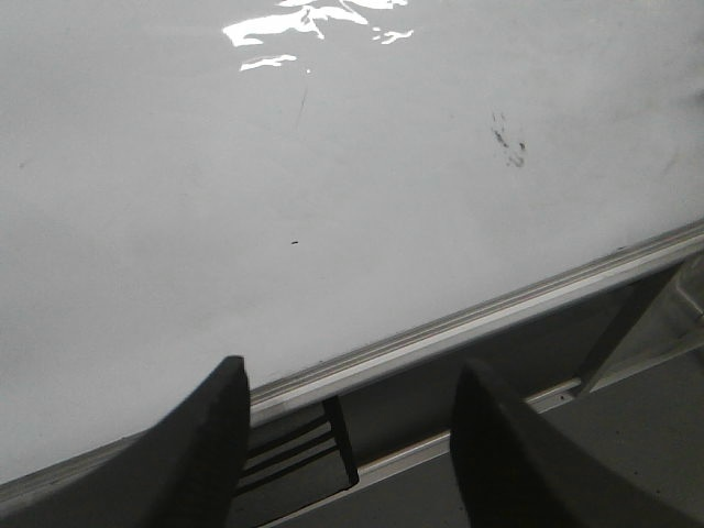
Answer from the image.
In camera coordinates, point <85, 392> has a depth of 251 millimetres.
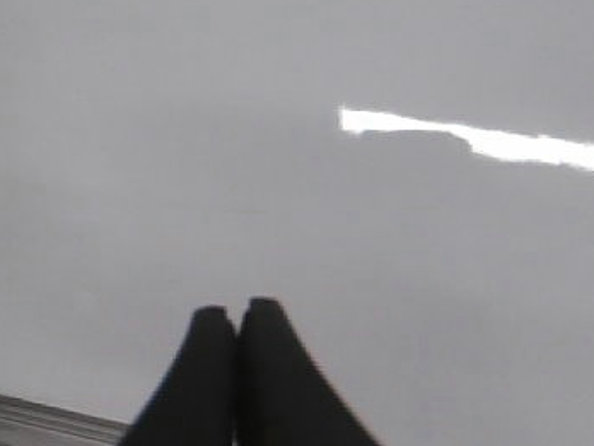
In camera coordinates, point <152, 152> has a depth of 317 millimetres.
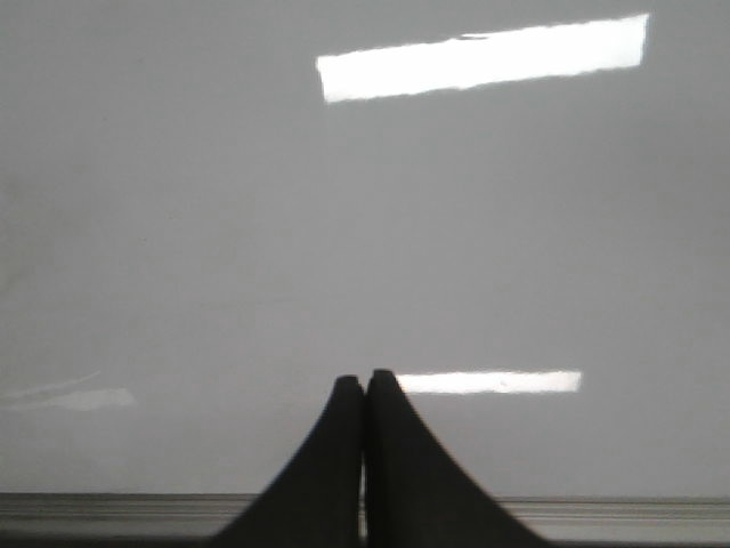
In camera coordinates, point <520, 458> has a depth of 251 millimetres.
